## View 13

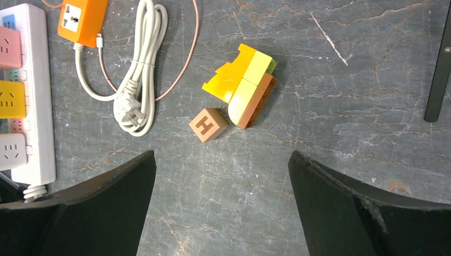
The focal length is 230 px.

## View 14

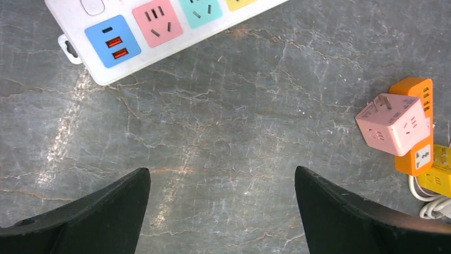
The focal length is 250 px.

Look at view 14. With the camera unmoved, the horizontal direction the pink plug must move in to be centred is left.
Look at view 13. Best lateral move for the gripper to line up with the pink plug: left.
